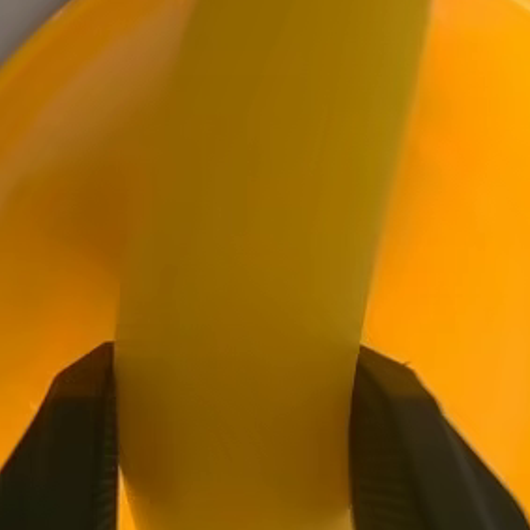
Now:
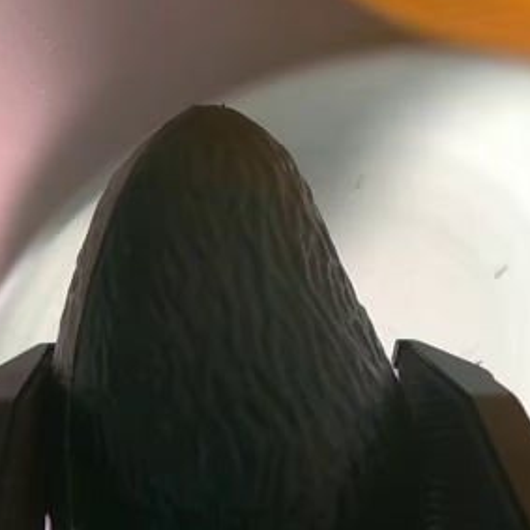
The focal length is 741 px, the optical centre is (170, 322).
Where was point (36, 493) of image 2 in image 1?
on the gripper
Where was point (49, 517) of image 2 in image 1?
on the gripper
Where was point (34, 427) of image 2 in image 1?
on the gripper
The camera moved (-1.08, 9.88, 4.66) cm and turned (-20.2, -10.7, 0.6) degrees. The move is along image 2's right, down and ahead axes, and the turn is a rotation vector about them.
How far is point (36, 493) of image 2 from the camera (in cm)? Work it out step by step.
In image 1: it moves with the camera, so can't triangulate
Estimated depth: about 9.8 cm
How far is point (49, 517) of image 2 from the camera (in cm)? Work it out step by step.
In image 1: it moves with the camera, so can't triangulate
Estimated depth: about 10.3 cm
